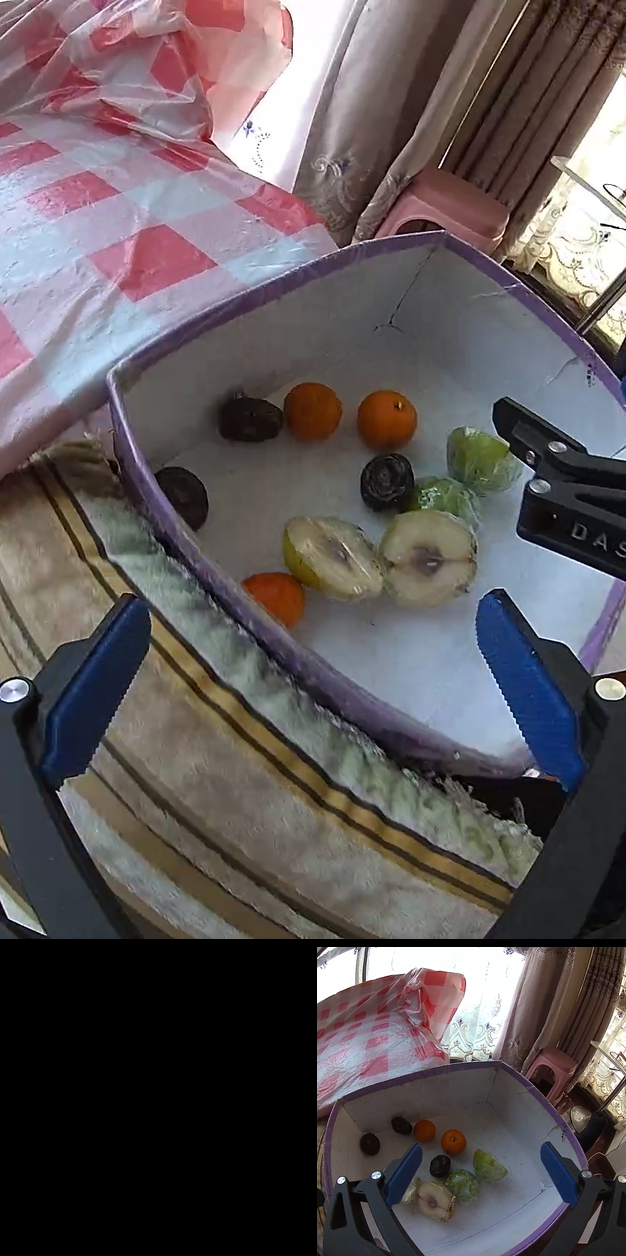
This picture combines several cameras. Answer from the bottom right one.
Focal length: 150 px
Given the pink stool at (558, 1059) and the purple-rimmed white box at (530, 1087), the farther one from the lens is the pink stool.
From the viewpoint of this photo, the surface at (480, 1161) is 0.204m away.
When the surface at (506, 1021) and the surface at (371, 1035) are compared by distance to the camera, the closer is the surface at (371, 1035).
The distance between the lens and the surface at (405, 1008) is 0.369m.
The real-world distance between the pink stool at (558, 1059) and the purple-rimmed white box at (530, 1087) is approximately 0.844m.
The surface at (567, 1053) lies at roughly 1.108m from the camera.
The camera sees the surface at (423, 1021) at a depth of 0.304m.
